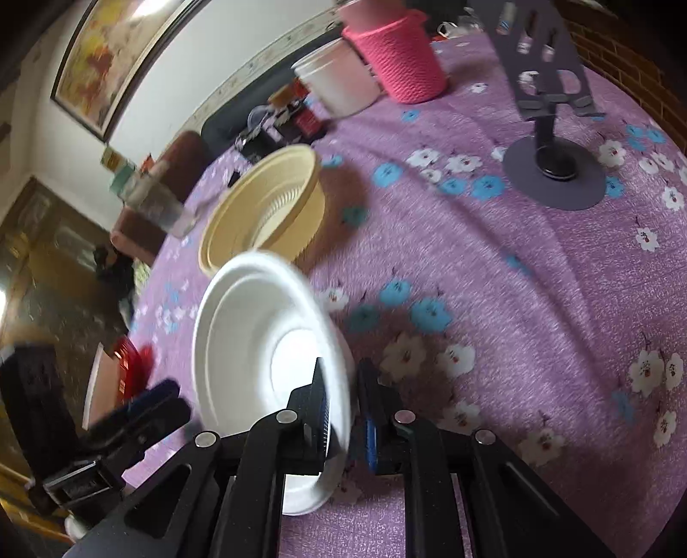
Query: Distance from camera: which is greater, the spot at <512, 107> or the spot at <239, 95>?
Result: The spot at <239, 95>.
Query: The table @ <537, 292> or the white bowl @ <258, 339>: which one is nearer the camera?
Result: The table.
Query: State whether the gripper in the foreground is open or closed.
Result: Slightly open, around the bowl's rim
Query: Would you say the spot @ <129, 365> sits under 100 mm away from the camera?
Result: Nope.
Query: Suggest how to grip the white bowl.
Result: Pinch it by the rim
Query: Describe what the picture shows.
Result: A black gripper holds a white bowl by its rim over a table with a purple floral tablecloth, with a yellowish basket, a pink textured container and a dark stand also on the table.
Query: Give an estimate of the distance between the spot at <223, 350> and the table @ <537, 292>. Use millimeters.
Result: 189 mm.
